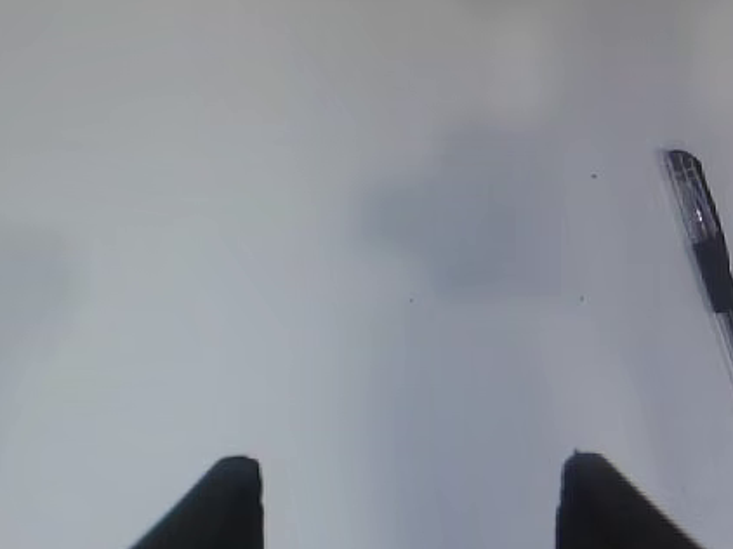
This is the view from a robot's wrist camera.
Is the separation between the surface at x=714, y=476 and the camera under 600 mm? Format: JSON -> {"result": true}
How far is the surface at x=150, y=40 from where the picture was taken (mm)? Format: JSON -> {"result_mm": 333}
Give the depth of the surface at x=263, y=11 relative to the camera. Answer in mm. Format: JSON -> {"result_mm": 340}
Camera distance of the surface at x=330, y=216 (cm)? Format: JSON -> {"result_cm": 33.2}
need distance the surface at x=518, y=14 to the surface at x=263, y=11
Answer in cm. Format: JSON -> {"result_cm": 10.4}
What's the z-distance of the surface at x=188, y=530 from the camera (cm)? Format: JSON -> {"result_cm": 9.5}
